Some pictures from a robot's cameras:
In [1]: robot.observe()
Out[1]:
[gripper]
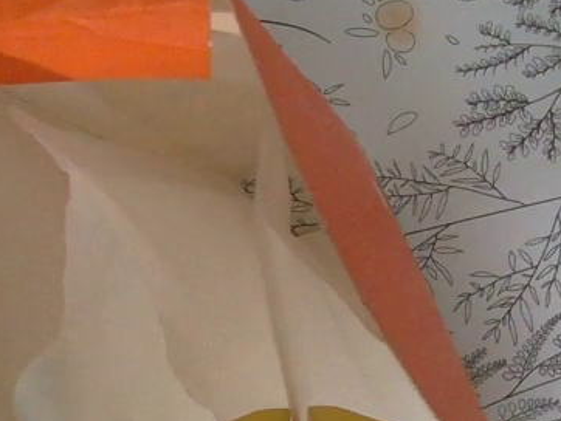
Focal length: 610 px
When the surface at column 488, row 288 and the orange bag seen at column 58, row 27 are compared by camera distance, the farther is the surface at column 488, row 288.
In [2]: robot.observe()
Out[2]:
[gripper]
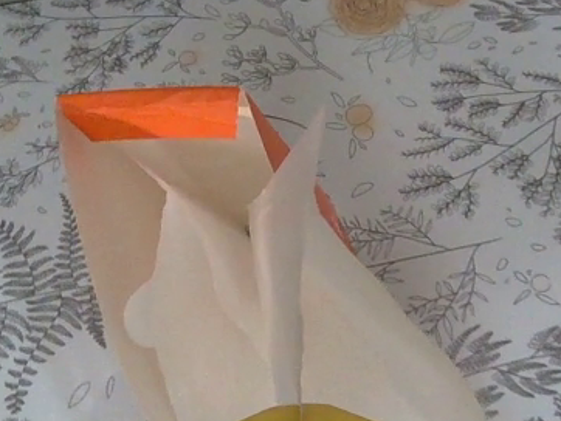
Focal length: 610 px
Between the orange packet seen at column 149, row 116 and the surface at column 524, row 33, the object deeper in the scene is the surface at column 524, row 33.
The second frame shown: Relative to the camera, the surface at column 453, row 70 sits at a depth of 299 mm.
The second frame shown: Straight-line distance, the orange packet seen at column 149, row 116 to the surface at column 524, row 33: 225 mm.
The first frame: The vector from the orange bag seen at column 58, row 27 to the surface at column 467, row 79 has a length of 154 mm.
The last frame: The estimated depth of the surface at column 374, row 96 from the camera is 297 mm.
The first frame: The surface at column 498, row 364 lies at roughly 183 mm from the camera.
